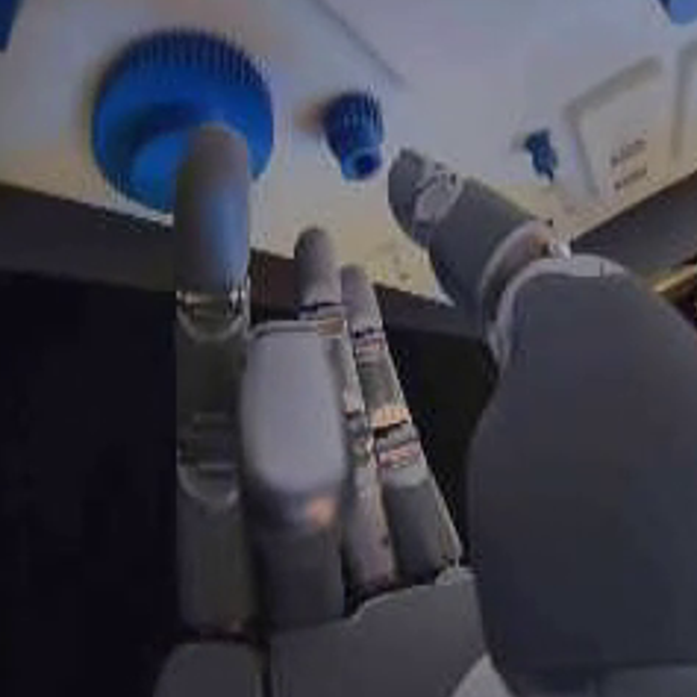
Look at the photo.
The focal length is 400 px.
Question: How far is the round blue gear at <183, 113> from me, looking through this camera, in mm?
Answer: 113 millimetres

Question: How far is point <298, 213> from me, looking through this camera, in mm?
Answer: 194 millimetres

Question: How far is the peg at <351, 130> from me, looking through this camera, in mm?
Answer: 137 millimetres

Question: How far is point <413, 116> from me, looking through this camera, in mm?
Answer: 152 millimetres

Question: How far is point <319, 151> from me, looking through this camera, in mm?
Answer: 161 millimetres

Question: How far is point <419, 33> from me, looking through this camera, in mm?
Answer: 114 millimetres

